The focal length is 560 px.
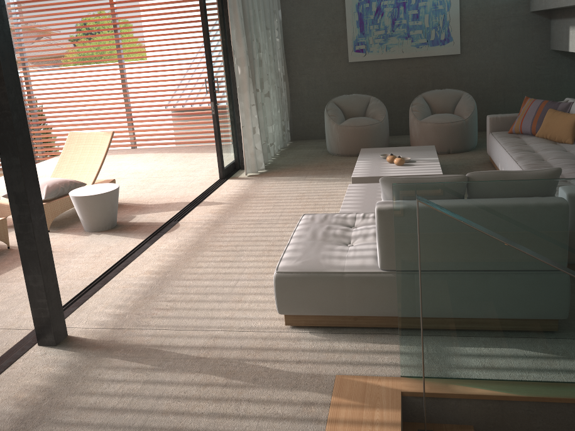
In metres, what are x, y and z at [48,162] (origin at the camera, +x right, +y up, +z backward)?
(-4.03, 0.90, -9.39)

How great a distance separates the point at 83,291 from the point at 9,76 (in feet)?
5.68

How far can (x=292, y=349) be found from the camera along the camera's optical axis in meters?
3.13

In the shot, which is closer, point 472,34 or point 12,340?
point 12,340

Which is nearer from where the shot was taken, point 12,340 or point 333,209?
point 12,340

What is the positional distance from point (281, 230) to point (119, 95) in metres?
13.4

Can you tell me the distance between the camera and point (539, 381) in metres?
2.66

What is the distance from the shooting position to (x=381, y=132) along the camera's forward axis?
766 centimetres

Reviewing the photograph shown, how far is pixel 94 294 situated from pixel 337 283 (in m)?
1.89

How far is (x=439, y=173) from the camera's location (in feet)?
17.9

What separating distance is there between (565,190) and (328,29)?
6881mm

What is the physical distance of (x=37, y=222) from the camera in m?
3.21

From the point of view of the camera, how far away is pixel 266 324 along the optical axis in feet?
11.2

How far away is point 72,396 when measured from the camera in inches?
114

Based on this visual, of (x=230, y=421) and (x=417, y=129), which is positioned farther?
(x=417, y=129)

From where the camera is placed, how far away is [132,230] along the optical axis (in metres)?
5.45

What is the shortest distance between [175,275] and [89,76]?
22.1 feet

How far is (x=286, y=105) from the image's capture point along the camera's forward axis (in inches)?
353

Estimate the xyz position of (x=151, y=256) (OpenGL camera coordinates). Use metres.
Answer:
(-1.13, -0.33, -4.68)

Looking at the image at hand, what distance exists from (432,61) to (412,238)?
21.7 feet

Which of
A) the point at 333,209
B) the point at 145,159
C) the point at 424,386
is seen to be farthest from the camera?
the point at 145,159

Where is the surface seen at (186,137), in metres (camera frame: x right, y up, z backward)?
(-1.78, 1.38, -9.75)

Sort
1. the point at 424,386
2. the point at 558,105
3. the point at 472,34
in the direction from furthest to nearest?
the point at 472,34
the point at 558,105
the point at 424,386
